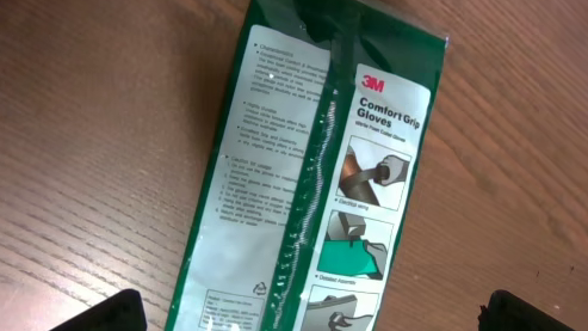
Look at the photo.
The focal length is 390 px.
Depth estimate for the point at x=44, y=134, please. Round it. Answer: The camera is 22 cm from the point at x=44, y=134.
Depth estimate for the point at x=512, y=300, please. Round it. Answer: The camera is 8 cm from the point at x=512, y=300.
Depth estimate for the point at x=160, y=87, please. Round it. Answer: The camera is 23 cm from the point at x=160, y=87.
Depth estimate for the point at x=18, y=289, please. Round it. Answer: The camera is 21 cm from the point at x=18, y=289.
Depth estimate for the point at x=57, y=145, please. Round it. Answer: The camera is 22 cm from the point at x=57, y=145.
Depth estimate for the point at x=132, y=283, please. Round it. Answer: The camera is 23 cm from the point at x=132, y=283.
